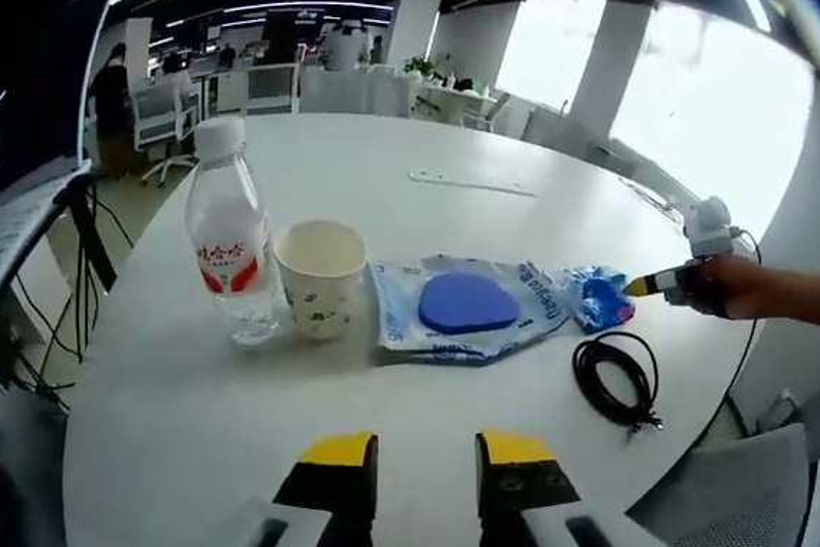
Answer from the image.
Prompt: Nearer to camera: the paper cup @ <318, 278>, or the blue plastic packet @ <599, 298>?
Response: The paper cup

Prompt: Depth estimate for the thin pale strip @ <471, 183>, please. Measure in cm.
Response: 57.6 centimeters

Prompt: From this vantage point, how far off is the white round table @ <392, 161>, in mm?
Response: 580 millimeters

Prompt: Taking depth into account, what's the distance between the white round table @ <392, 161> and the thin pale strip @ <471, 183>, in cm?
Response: 17.0 centimeters

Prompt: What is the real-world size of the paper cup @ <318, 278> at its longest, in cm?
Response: 9.8 centimeters

